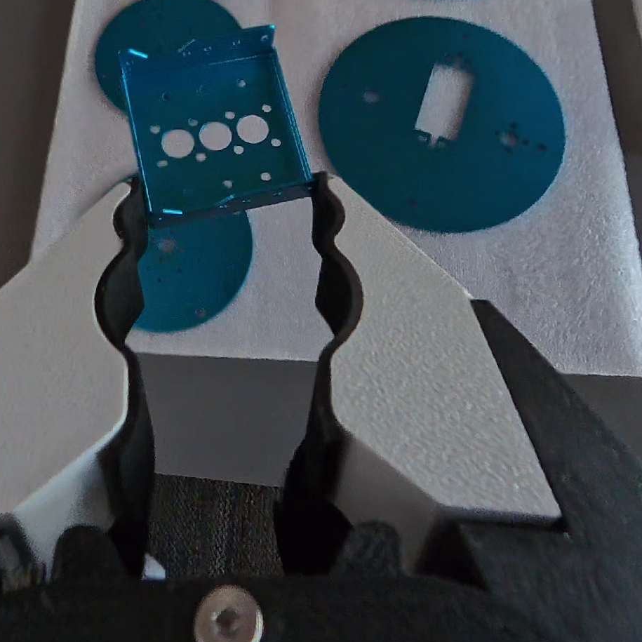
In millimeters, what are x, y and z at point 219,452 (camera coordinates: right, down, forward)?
(-45, 53, 245)

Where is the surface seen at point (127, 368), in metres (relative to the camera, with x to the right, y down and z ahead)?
(-0.028, 0.006, 0.080)

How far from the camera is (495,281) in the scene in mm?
270

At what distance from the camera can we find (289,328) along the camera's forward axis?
25.5 centimetres

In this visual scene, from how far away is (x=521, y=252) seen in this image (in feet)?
0.898

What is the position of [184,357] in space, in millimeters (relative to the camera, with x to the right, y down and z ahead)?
(-62, 14, 249)

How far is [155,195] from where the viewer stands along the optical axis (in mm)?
132

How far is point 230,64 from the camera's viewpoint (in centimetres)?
13.8

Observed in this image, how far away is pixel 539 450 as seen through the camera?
0.255 feet

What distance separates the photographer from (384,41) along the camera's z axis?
283 millimetres

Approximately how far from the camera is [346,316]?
96 millimetres

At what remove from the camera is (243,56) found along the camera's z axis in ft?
0.451
